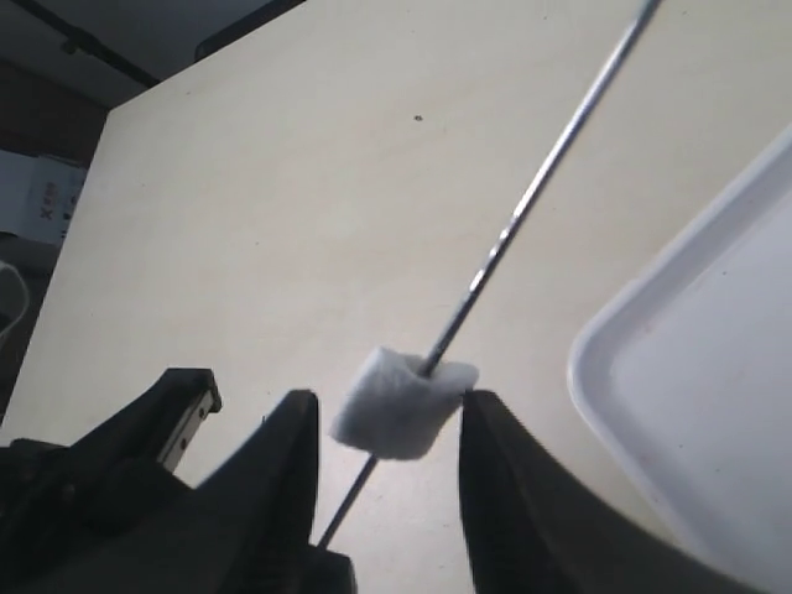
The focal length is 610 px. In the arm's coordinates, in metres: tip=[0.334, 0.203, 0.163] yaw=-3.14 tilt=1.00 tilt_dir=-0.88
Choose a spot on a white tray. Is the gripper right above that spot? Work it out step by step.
White tray: pixel (681, 368)
Where the gripper would land: (704, 469)
Offset right in the picture ≈ -0.004 m
Offset up in the picture ≈ 0.040 m
Picture right, in the arm's axes = (cos(yaw), sin(yaw)) = (cos(-3.14), sin(-3.14)) = (-1.000, -0.002)
Picture up, in the arm's axes = (-sin(yaw), cos(yaw)) = (0.002, -1.000)
Move = offset right × picture right + offset up × picture up = -0.004 × (-1.000, -0.002) + 0.040 × (0.002, -1.000) = (0.004, -0.040) m
New position = tip + move = (0.334, 0.203) + (0.004, -0.040) = (0.338, 0.163) m
Distance to move = √(0.004² + (-0.040)²) = 0.040 m
Lined up (within 0.02 m)? 0.040 ≥ 0.02, so no
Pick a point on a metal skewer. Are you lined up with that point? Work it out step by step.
Metal skewer: pixel (636, 27)
Where the gripper would land: (704, 469)
Offset right in the picture ≈ -0.004 m
Offset up in the picture ≈ 0.224 m
Picture right, in the arm's axes = (cos(yaw), sin(yaw)) = (cos(-3.14), sin(-3.14)) = (-1.000, -0.002)
Picture up, in the arm's axes = (-sin(yaw), cos(yaw)) = (0.002, -1.000)
Move = offset right × picture right + offset up × picture up = -0.004 × (-1.000, -0.002) + 0.224 × (0.002, -1.000) = (0.004, -0.224) m
New position = tip + move = (0.334, 0.203) + (0.004, -0.224) = (0.338, -0.021) m
Distance to move = √(0.004² + (-0.224)²) = 0.224 m
Lined up (within 0.02 m)? 0.224 ≥ 0.02, so no
